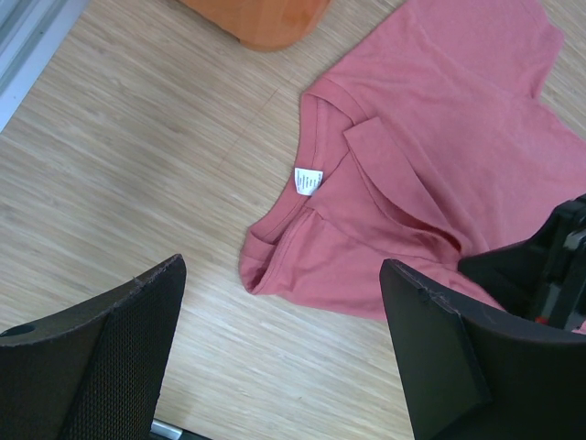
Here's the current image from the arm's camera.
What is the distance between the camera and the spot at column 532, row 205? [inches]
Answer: 17.5 in from the camera.
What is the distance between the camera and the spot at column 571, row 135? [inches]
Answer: 18.3 in from the camera.
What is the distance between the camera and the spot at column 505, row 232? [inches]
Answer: 17.0 in from the camera.
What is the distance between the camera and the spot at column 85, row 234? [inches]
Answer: 12.3 in from the camera.
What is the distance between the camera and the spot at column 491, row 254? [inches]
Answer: 11.7 in from the camera.
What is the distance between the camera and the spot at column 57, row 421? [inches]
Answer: 2.7 in from the camera.
